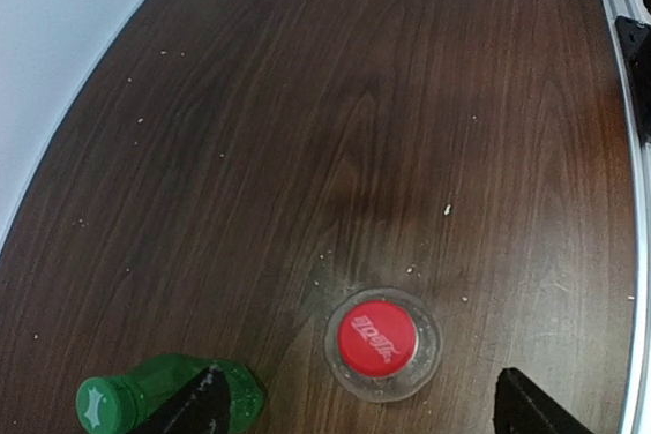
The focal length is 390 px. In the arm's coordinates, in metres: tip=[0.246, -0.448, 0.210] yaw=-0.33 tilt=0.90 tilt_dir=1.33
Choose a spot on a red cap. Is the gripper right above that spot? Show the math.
Red cap: pixel (376, 334)
Spot straight below the gripper: (375, 386)
Error right in the image ≈ 0.002 m
Error up in the image ≈ 0.020 m
Image right, in the arm's axes = (cos(yaw), sin(yaw)) = (cos(-0.33), sin(-0.33)) = (0.946, -0.324)
Image up, in the arm's axes = (-sin(yaw), cos(yaw)) = (0.324, 0.946)
Move = error right × image right + error up × image up = 0.002 × (0.946, -0.324) + 0.020 × (0.324, 0.946) = (0.008, 0.018) m
Target = tip + move = (0.246, -0.448) + (0.008, 0.018) = (0.254, -0.430) m
Distance to move = √(0.008² + 0.018²) = 0.01970 m
Lined up (within 0.02 m)? 0.01970 < 0.02, so yes
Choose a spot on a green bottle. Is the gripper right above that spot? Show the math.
Green bottle: pixel (112, 404)
Spot straight below the gripper: (375, 386)
Error right in the image ≈ -0.114 m
Error up in the image ≈ -0.020 m
Image right, in the arm's axes = (cos(yaw), sin(yaw)) = (cos(-0.33), sin(-0.33)) = (0.946, -0.324)
Image up, in the arm's axes = (-sin(yaw), cos(yaw)) = (0.324, 0.946)
Move = error right × image right + error up × image up = -0.114 × (0.946, -0.324) + (-0.020) × (0.324, 0.946) = (-0.114, 0.018) m
Target = tip + move = (0.246, -0.448) + (-0.114, 0.018) = (0.132, -0.430) m
Distance to move = √((-0.114)² + 0.018²) = 0.115 m
Lined up (within 0.02 m)? 0.115 ≥ 0.02, so no
